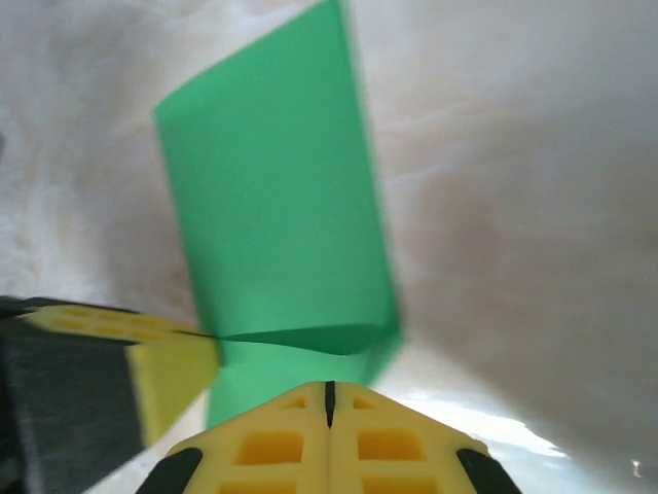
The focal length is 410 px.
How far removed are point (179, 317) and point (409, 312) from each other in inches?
4.44

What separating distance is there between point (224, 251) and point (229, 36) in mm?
75

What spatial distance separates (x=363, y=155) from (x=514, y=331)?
0.06 metres

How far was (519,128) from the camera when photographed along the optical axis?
0.09m

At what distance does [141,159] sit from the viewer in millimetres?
182

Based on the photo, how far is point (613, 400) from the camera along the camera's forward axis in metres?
0.08

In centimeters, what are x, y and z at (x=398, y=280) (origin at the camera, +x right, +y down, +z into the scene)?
(1.9, 0.8, 11.0)

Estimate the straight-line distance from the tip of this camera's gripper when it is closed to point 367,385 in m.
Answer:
0.03

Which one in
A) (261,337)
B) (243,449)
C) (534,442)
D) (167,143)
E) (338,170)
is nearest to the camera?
(243,449)

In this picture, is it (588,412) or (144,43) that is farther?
(144,43)

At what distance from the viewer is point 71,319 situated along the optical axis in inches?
5.49

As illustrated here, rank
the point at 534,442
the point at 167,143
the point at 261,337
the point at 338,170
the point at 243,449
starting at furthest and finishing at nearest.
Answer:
the point at 167,143, the point at 261,337, the point at 338,170, the point at 534,442, the point at 243,449

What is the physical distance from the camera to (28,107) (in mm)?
256

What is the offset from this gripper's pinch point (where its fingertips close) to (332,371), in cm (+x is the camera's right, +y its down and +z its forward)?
(0.0, 0.2, 3.5)

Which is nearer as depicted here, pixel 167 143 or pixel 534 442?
pixel 534 442

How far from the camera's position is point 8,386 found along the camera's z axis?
112 millimetres

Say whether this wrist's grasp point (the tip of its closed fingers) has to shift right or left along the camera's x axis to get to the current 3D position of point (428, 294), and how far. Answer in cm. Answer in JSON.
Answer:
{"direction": "right", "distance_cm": 2.5}

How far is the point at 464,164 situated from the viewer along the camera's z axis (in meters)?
0.10

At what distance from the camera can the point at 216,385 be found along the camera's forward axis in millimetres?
168

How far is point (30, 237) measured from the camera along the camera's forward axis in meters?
0.28

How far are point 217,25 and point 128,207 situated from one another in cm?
9.8

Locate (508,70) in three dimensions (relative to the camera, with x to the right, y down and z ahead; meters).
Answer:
(0.039, -0.039, 0.087)

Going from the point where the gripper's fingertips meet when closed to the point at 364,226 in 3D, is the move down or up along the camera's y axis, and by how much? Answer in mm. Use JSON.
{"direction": "up", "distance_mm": 42}

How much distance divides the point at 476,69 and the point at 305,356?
9.7cm

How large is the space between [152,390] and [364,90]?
11.3cm

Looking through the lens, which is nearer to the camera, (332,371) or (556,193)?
(556,193)

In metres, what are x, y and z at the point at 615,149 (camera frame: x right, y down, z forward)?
(0.055, -0.020, 0.077)
